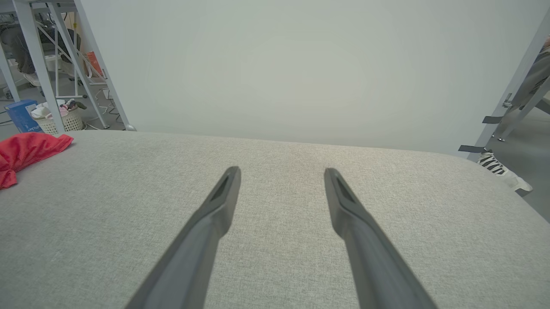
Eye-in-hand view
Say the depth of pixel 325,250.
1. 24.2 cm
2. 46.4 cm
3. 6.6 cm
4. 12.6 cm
1.

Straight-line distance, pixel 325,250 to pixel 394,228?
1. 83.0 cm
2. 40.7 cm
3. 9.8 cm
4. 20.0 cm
3.

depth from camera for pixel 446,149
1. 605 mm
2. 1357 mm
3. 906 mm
1.

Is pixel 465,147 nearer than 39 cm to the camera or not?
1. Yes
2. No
2.

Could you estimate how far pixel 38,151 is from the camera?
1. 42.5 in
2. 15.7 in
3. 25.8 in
2.

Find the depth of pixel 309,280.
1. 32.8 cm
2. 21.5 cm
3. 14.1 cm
2.

